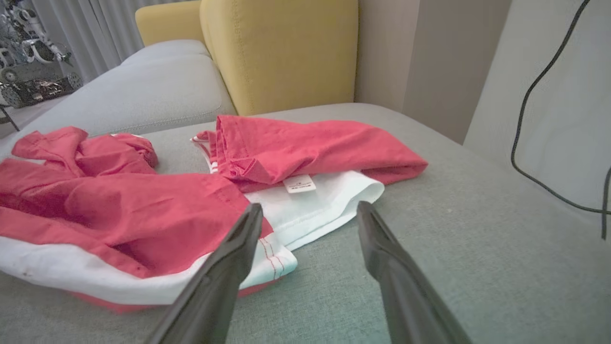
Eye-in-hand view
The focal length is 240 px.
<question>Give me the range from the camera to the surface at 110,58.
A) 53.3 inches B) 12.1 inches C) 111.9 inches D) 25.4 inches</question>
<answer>C</answer>
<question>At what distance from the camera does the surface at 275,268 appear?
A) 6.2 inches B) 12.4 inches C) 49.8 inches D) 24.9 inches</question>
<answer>A</answer>
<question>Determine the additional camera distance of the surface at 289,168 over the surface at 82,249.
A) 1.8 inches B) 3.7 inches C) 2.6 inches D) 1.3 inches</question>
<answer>C</answer>
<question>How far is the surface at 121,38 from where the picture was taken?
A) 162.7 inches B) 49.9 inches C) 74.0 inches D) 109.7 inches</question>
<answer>D</answer>
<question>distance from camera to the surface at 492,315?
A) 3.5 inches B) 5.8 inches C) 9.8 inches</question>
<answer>B</answer>
